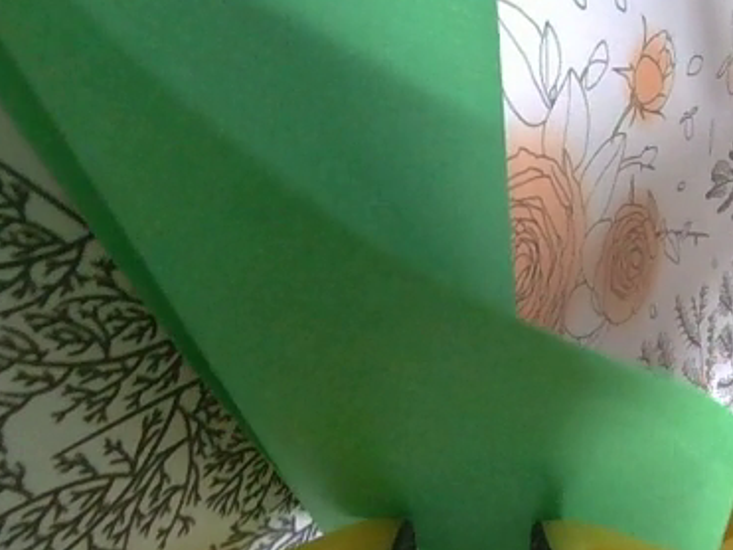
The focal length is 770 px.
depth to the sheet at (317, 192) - 8.7 centimetres
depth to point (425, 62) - 9.5 centimetres
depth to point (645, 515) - 9.8 centimetres
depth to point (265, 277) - 8.6 centimetres
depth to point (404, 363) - 9.1 centimetres
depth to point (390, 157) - 9.4 centimetres
